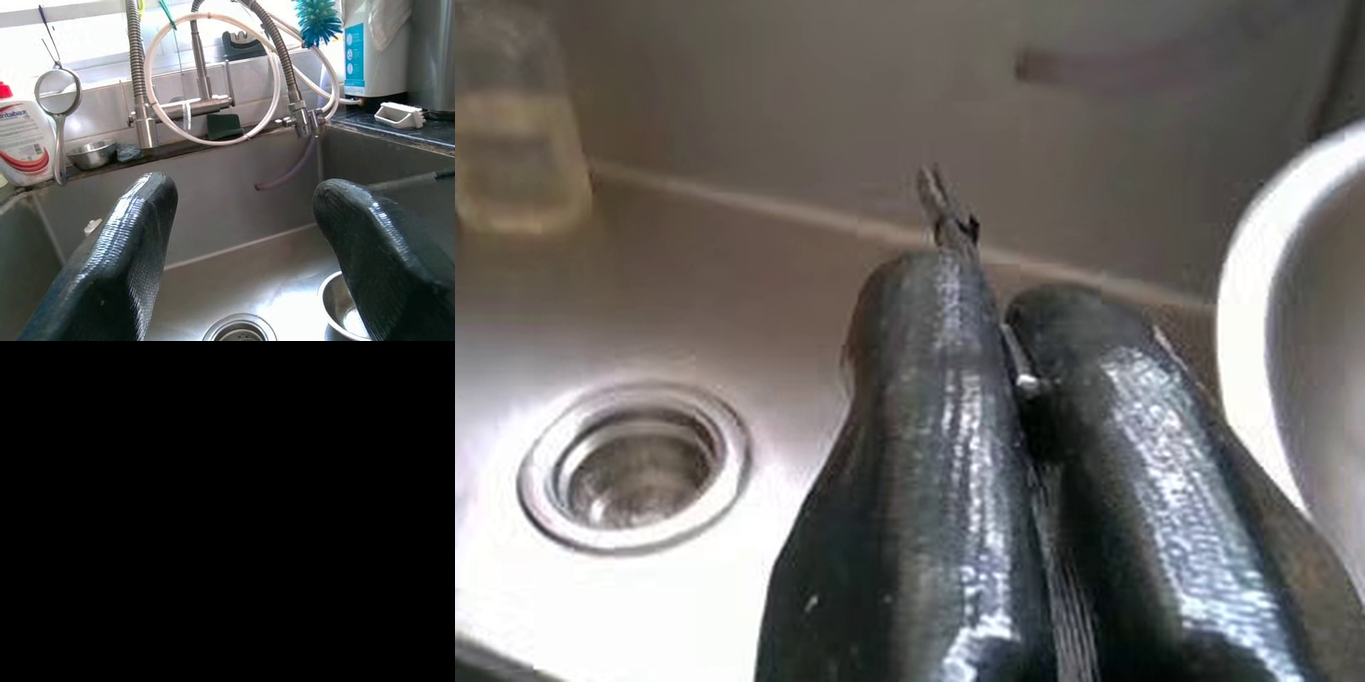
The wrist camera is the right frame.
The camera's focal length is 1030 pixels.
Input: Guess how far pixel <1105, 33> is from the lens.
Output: 474 millimetres
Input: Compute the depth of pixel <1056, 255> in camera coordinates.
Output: 559 millimetres
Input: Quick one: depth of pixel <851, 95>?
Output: 545 millimetres
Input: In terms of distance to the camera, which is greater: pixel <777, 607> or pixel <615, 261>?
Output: pixel <615, 261>
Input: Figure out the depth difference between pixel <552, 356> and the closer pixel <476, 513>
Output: 77 millimetres
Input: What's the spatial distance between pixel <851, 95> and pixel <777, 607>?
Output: 507 millimetres
